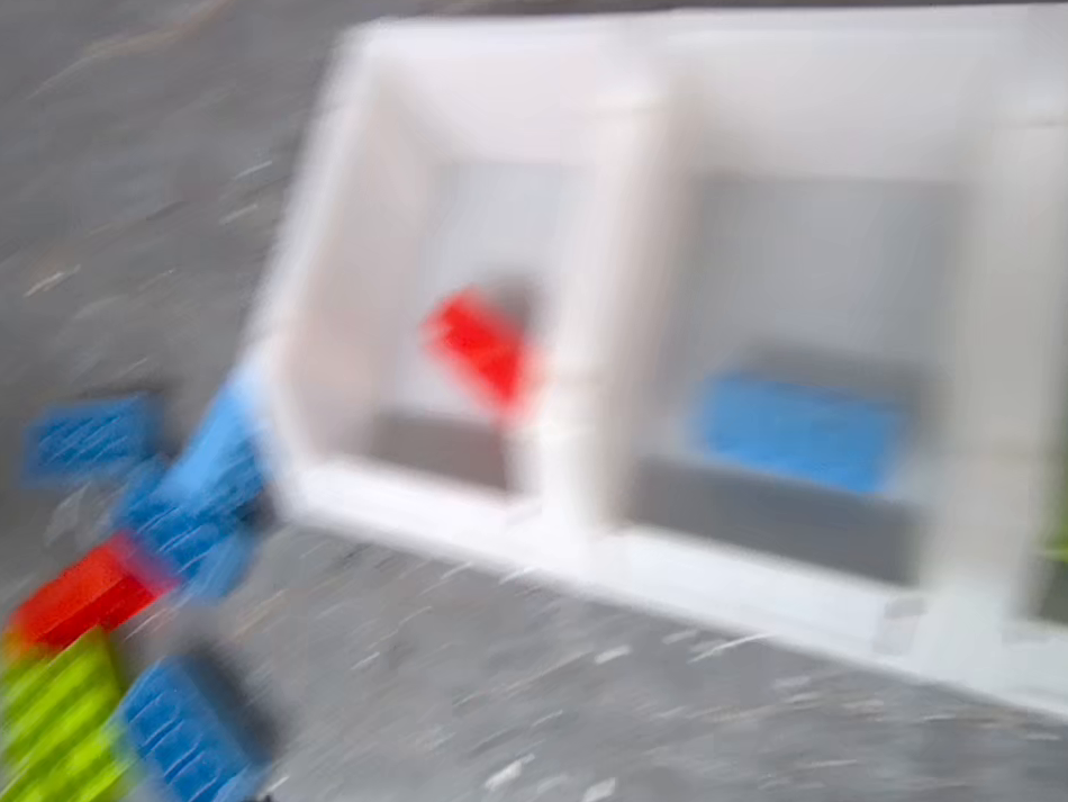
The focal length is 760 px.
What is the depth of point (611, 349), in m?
0.248
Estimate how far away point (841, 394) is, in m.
0.280
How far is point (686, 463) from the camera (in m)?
0.291
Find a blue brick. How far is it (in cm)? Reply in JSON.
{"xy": [802, 433], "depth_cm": 25.1}
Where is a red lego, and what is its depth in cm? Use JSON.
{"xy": [97, 593], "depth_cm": 33.3}
